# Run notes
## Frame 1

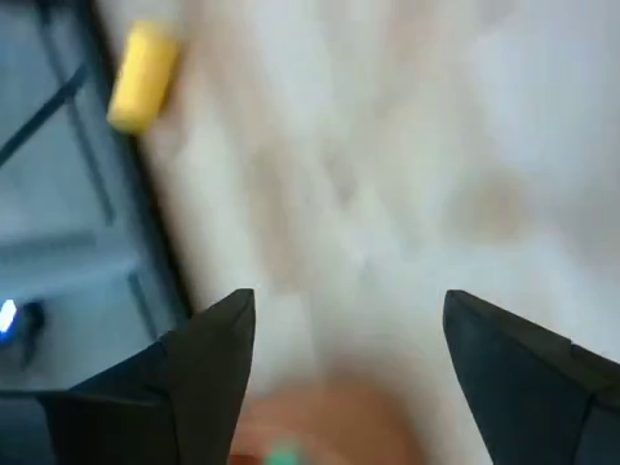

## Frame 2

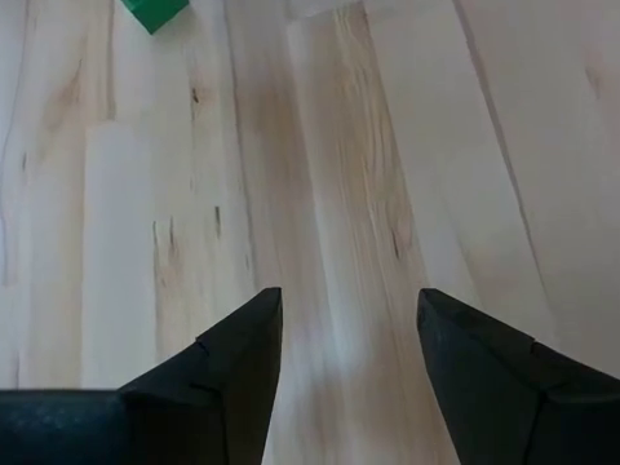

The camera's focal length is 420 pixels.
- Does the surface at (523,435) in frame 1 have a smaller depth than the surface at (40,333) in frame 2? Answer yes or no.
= Yes.
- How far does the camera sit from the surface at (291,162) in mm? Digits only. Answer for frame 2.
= 210
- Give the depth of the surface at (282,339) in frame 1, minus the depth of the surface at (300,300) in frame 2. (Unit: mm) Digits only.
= 87
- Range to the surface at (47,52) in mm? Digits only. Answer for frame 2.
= 282
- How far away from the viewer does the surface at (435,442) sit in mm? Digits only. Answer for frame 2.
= 160
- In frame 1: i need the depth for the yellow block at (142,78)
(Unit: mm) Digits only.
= 271
